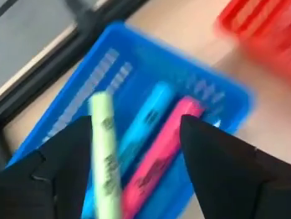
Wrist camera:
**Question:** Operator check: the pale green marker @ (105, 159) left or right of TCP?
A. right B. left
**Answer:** B

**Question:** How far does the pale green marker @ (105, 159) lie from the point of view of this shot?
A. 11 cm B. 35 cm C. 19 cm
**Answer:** C

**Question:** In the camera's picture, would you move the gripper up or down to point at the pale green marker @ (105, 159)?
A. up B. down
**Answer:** B

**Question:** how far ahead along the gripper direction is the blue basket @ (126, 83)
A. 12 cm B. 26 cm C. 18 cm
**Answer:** A

